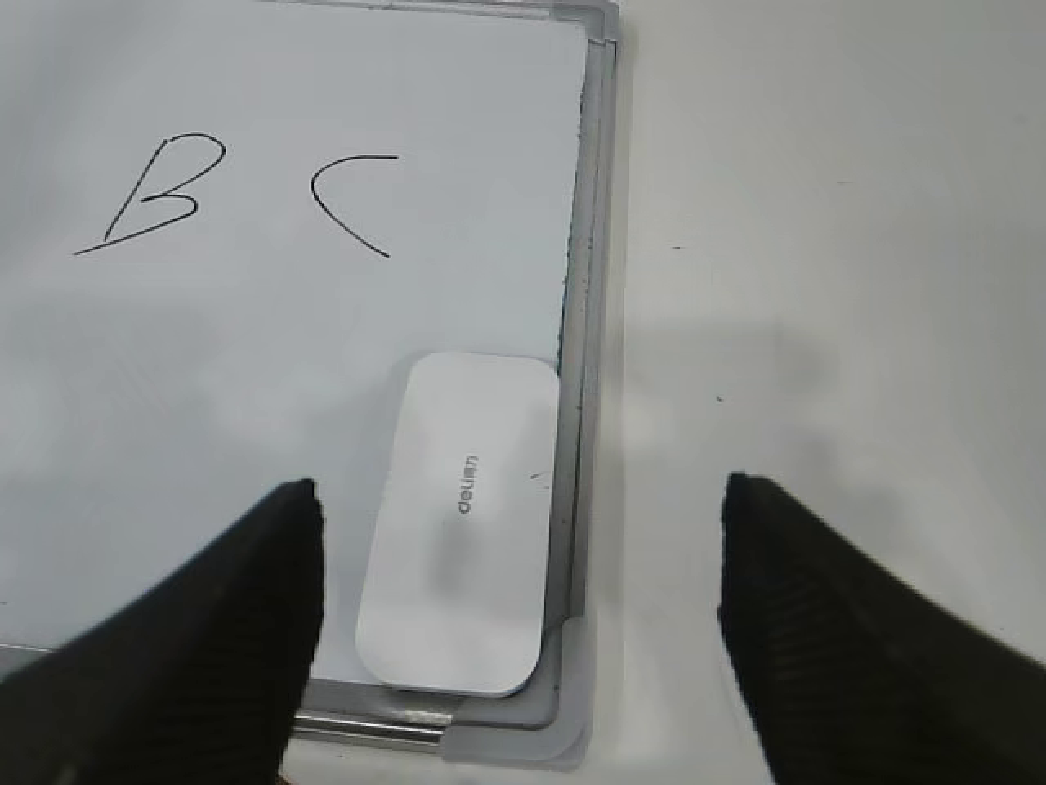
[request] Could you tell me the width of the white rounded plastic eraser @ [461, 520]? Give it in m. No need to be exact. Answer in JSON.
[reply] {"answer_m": 0.06}
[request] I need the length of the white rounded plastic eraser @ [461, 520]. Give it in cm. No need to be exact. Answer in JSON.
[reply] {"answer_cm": 13}
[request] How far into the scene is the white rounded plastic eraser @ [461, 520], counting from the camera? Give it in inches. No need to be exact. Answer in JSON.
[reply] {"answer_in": 11}
